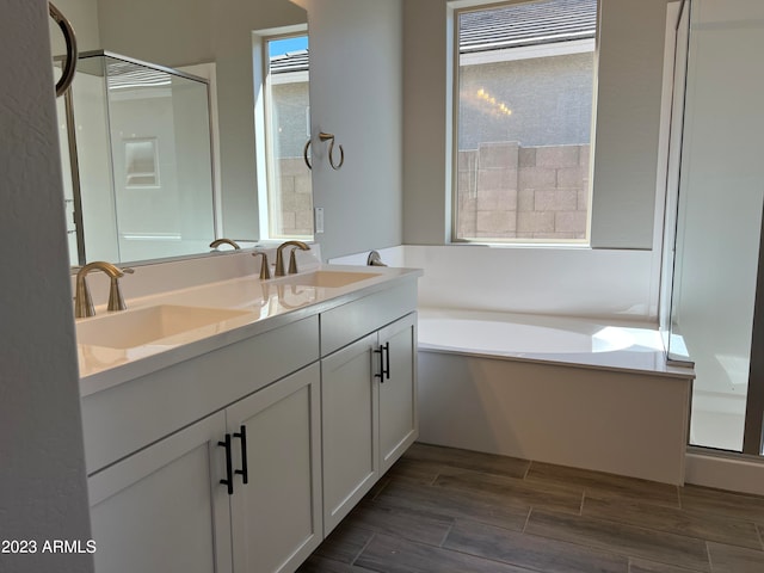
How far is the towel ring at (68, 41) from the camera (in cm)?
135.3
